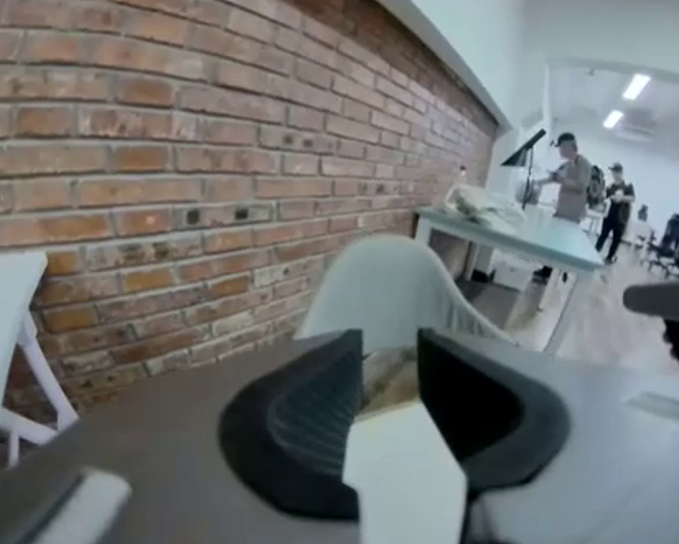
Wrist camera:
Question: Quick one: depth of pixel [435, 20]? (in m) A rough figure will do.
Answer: 0.48 m

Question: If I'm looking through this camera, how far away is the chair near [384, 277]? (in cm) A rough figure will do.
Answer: 53 cm

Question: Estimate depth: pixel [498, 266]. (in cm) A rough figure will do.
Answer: 210 cm

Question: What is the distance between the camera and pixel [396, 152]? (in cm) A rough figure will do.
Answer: 84 cm

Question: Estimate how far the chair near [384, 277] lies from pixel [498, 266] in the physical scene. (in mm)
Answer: 2110 mm

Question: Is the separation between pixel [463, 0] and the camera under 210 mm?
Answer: No

